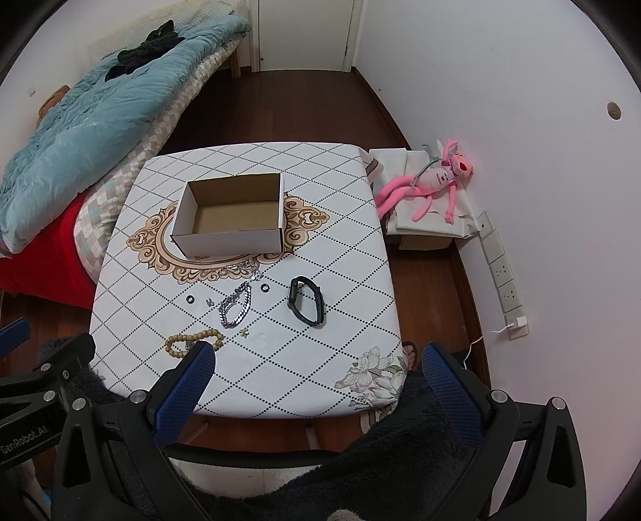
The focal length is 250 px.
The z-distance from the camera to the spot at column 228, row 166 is 50 cm.
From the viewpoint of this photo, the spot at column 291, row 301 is 35 cm away.
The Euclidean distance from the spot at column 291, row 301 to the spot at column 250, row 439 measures 58 cm.
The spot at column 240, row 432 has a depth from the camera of 64 cm.
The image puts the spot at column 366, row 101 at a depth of 153 cm.
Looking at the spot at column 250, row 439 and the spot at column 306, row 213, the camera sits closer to the spot at column 306, row 213.
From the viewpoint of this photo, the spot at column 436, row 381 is 9 cm away.
